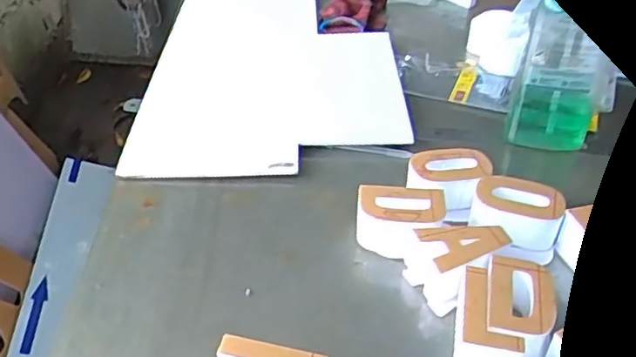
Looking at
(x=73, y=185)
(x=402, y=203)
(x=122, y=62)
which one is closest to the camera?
(x=402, y=203)

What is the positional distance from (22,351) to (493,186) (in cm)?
118.9

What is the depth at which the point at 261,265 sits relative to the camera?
0.597 metres

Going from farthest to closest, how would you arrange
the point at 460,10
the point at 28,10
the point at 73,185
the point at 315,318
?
the point at 28,10 > the point at 73,185 > the point at 460,10 > the point at 315,318

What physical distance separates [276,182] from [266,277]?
14.5 centimetres

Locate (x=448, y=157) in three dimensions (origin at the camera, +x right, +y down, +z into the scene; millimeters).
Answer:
(139, -23, 674)

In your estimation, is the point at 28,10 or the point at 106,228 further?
the point at 28,10

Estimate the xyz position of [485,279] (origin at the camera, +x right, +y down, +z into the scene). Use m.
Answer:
(0.140, 0.084, 0.530)

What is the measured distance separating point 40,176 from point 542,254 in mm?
1464

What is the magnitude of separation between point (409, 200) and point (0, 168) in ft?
4.347

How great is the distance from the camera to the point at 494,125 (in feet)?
2.618

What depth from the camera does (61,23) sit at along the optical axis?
2.450 meters

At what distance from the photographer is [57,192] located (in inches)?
69.41

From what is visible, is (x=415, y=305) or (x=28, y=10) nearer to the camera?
(x=415, y=305)

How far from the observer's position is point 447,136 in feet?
2.563

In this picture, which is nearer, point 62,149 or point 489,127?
point 489,127

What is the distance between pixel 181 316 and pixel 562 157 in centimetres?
49.3

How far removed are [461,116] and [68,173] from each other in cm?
136.0

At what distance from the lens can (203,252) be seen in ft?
1.988

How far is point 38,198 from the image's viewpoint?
165.4cm

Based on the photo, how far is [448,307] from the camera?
56.9 cm

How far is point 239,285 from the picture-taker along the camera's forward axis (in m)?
0.577

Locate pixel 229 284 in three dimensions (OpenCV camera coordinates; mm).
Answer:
(-81, 97, 577)
